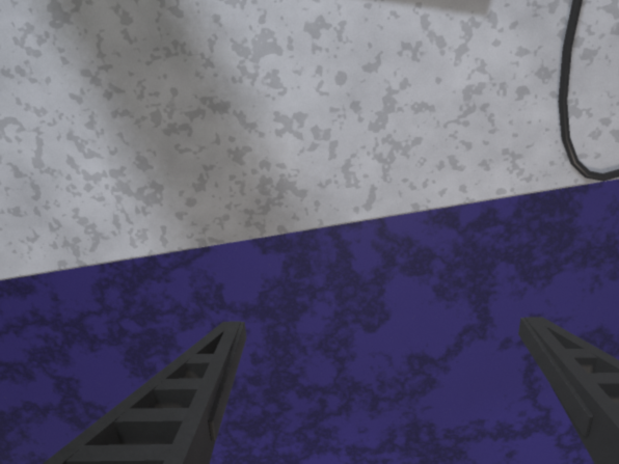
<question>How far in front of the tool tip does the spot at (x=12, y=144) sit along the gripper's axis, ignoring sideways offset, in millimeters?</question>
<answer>249</answer>
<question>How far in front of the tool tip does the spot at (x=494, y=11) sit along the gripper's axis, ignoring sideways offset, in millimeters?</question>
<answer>254</answer>
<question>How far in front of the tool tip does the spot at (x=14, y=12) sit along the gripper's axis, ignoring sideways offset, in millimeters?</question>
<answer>250</answer>
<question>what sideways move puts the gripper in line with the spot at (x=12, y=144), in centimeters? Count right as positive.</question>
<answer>-25.4</answer>
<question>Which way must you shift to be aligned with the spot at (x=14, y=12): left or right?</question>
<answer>left</answer>
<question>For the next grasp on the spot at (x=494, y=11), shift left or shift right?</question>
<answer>right</answer>
